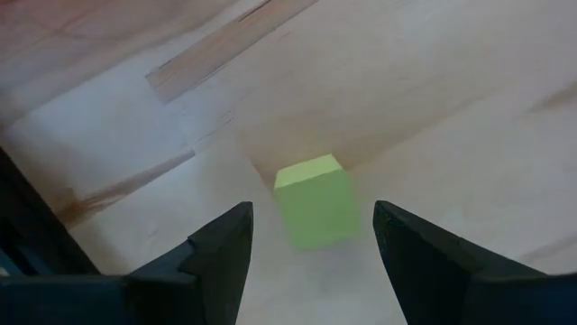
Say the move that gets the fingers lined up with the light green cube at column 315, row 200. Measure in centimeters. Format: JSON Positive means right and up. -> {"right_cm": 0.0, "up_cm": 0.2}
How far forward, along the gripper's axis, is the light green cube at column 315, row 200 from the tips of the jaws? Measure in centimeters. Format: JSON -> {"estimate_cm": 0.9}
